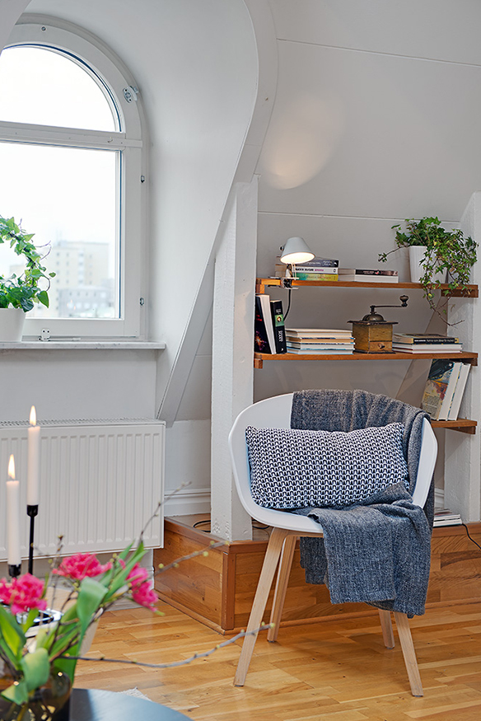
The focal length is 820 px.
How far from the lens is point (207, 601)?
9.73 feet

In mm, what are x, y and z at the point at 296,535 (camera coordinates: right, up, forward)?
(168, -526, 2473)

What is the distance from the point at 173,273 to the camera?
10.7 feet

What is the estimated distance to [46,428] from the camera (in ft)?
9.76

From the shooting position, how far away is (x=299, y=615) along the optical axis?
301cm

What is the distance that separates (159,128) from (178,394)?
1.07m

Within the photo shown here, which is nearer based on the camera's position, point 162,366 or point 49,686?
point 49,686

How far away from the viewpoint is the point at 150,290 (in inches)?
136

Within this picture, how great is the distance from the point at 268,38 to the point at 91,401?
1512mm

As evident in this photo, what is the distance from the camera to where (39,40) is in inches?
125

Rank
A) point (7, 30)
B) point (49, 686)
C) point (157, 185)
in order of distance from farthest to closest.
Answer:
1. point (157, 185)
2. point (7, 30)
3. point (49, 686)

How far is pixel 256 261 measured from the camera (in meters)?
3.07

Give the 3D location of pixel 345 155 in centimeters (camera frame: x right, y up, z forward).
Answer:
(37, 73, 293)

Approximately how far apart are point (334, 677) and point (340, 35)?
2.01m

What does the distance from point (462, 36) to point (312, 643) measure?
2119mm

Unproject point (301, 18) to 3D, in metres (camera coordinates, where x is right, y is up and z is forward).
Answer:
(0.19, 1.06, 2.54)

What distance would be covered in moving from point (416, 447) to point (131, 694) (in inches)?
44.8

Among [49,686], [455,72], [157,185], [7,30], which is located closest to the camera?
[49,686]

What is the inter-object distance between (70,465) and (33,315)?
0.64m

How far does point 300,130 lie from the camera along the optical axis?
9.17ft

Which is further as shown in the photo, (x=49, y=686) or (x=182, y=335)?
(x=182, y=335)

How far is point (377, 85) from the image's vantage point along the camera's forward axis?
109 inches

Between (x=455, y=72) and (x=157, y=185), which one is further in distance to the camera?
(x=157, y=185)
